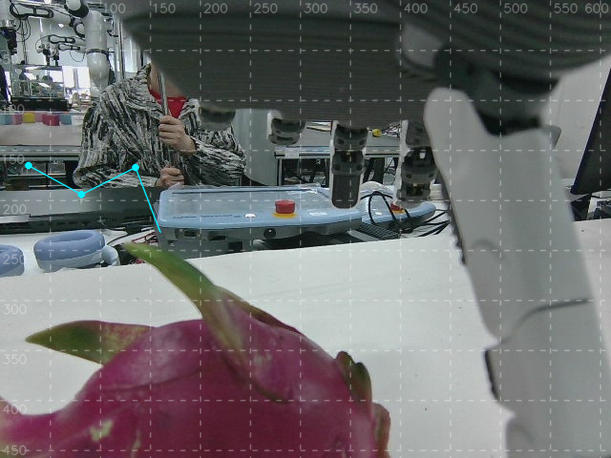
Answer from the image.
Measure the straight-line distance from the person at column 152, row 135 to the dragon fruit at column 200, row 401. 1.286 meters.
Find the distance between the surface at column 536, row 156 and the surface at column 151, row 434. 0.124 meters.
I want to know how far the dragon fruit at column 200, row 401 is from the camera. 0.136 meters.
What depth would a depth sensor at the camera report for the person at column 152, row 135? 1.305 meters.
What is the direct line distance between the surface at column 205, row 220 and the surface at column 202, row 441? 0.487 meters.
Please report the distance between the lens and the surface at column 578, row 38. 0.063 meters.
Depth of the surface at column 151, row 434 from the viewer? 0.128 meters.
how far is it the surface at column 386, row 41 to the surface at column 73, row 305 0.385 meters.
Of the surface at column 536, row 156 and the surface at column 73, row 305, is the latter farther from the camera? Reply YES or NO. YES.
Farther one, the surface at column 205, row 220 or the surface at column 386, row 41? The surface at column 205, row 220.
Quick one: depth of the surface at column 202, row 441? 0.128 meters.
